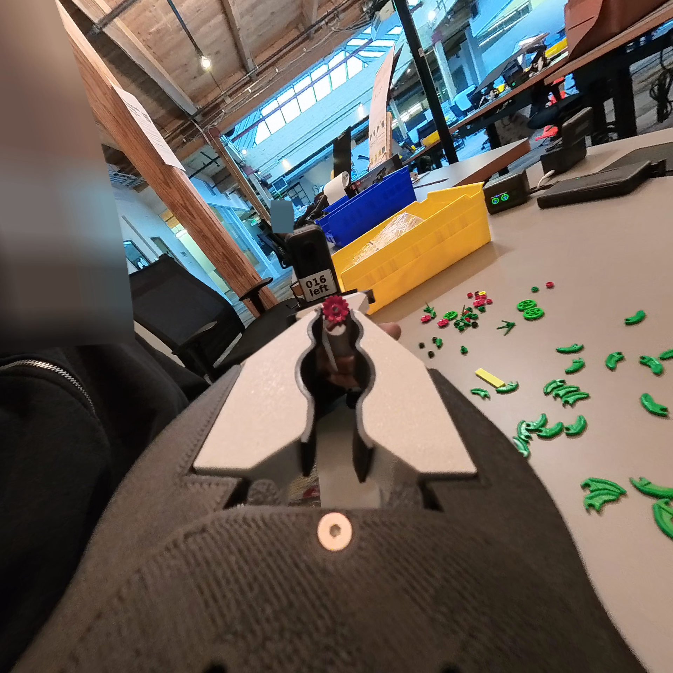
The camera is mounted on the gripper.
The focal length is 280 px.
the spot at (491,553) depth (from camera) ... 47 mm
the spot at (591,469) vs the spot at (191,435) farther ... the spot at (591,469)
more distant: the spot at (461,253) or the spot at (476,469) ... the spot at (461,253)
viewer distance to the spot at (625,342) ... 232 mm
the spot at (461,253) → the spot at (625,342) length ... 325 mm
